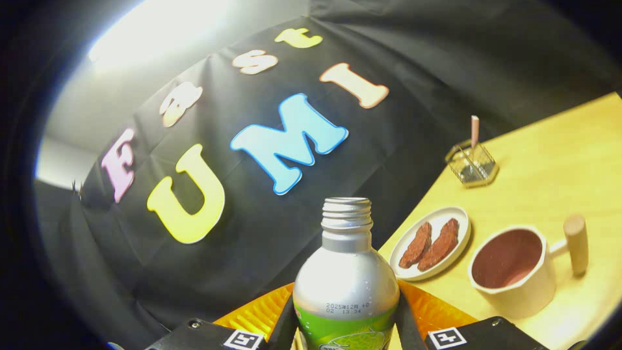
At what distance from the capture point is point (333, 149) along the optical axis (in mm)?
705

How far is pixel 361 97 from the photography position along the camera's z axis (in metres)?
0.790

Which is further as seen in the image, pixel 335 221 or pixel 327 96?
pixel 327 96

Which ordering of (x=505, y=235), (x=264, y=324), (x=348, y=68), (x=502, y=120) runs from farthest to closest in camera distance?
(x=348, y=68) → (x=502, y=120) → (x=505, y=235) → (x=264, y=324)

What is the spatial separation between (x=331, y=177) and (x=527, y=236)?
57.5cm

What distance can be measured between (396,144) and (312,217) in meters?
0.423

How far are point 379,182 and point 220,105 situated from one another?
681 millimetres

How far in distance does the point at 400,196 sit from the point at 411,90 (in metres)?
0.578

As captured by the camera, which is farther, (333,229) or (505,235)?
(505,235)

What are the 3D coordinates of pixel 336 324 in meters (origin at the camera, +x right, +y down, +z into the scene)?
(0.009, 0.083, 0.080)

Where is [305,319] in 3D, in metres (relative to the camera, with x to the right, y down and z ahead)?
(-0.007, 0.088, 0.090)

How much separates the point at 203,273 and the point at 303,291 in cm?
64.4

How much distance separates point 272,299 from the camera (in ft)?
0.349

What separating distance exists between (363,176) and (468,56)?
2.389ft

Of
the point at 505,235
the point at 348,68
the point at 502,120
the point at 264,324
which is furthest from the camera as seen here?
the point at 348,68

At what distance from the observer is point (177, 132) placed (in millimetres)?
707

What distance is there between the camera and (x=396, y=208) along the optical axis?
2.138 ft

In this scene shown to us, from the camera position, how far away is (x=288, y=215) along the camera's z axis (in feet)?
2.061

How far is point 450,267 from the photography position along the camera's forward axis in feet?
0.881

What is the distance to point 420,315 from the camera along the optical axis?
0.072 meters

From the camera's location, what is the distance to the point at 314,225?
0.623 meters

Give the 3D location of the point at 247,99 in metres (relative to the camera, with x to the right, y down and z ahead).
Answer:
(-0.253, -0.339, 0.759)

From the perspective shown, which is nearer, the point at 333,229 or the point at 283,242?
the point at 333,229
